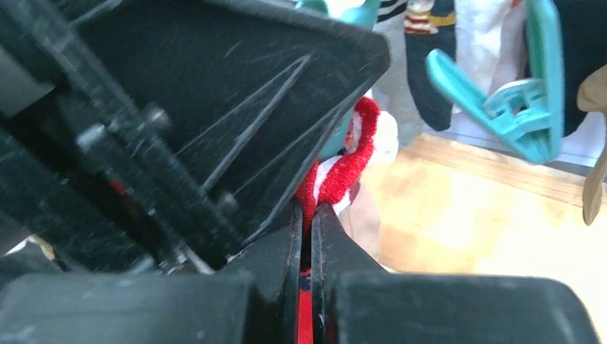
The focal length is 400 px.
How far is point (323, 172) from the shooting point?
0.445ft

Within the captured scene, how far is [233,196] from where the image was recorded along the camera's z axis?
0.102 metres

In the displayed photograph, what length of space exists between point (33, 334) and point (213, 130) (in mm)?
66

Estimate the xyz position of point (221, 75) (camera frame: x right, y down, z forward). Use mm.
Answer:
(-18, -22, 90)

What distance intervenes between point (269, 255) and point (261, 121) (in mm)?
33

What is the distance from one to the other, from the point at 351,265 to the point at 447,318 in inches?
2.15

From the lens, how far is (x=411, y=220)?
584 millimetres

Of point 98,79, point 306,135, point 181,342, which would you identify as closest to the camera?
point 181,342

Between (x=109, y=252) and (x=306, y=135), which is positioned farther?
(x=306, y=135)

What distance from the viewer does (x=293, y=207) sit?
0.128m

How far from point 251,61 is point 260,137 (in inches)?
0.76

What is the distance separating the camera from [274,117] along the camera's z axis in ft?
0.341

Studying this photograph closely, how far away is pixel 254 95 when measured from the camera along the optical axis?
9.7 centimetres

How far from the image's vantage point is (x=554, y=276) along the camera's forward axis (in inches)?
19.69

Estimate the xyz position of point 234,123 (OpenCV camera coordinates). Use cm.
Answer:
(-1.6, -1.2, 9.6)

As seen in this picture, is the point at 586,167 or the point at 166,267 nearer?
the point at 166,267

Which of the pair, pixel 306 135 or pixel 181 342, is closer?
pixel 181 342

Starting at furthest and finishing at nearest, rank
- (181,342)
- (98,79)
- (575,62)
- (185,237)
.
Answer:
1. (575,62)
2. (185,237)
3. (98,79)
4. (181,342)

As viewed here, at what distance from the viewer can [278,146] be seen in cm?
10.9

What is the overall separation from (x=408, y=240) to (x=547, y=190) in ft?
0.680

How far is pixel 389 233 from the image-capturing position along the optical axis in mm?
581

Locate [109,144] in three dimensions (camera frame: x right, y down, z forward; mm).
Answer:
(-34, -5, 71)
